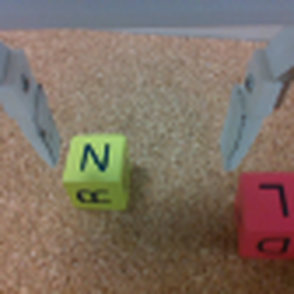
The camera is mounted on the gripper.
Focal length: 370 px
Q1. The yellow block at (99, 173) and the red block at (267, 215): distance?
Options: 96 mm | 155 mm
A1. 96 mm

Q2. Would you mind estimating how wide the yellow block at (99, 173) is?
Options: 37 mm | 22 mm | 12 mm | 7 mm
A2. 37 mm

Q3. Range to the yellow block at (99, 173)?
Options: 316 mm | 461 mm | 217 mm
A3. 217 mm

